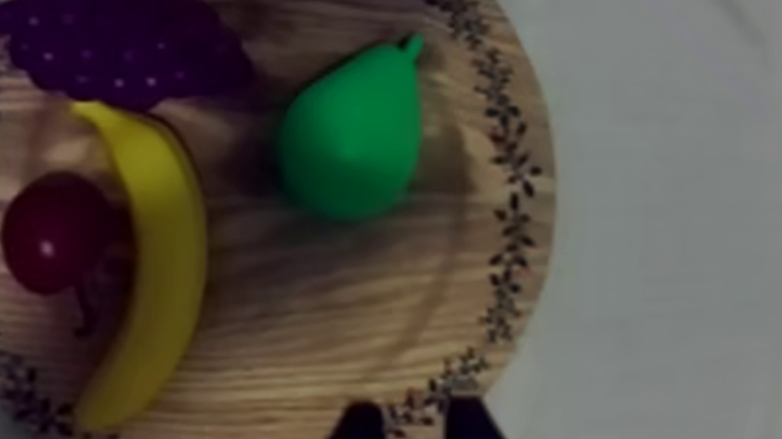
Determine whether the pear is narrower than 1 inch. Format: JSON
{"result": false}

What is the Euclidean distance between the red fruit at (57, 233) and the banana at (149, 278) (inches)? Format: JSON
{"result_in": 1.8}

